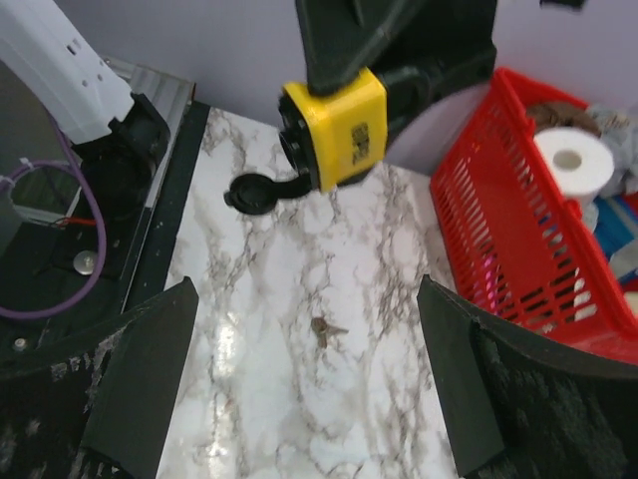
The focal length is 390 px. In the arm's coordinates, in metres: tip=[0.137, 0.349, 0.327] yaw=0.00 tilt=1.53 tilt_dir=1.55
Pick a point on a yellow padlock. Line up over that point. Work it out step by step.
Yellow padlock: pixel (335, 120)
Where the gripper would land: (188, 443)
Offset right in the picture ≈ -0.006 m (as if seen from straight overhead; perspective puts the point's pixel right of the landing spot)
Offset up in the picture ≈ 0.048 m
Picture right, in the arm's axes = (cos(yaw), sin(yaw)) = (cos(0.00), sin(0.00)) = (1.000, 0.000)
Picture up, in the arm's axes = (-sin(yaw), cos(yaw)) = (0.000, 1.000)
Move = offset right · picture right + offset up · picture up = -0.006 · (1.000, 0.000) + 0.048 · (0.000, 1.000) = (-0.006, 0.048) m
Goal = tip + move = (0.137, 0.349) + (-0.006, 0.048) = (0.131, 0.397) m
Distance to move = √((-0.006)² + 0.048²) = 0.048 m
Lined up before the move (within 0.02 m)? 0.048 ≥ 0.02, so no
